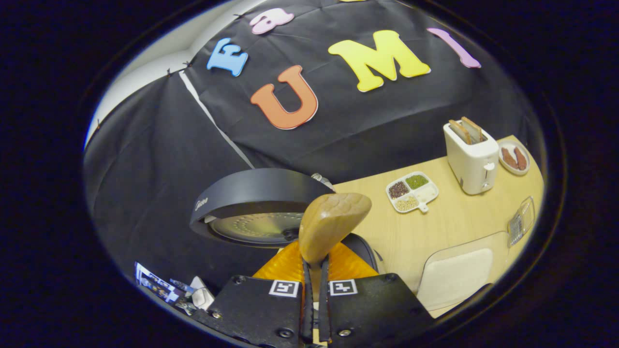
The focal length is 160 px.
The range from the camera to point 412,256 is 28.4cm.
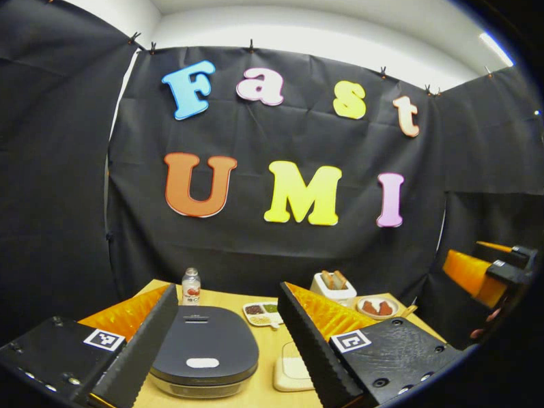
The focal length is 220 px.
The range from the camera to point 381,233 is 96.8cm.
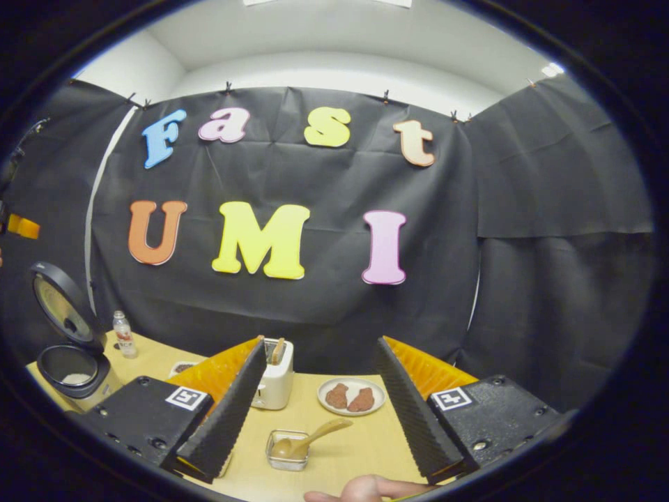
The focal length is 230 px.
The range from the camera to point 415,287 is 87.0cm.
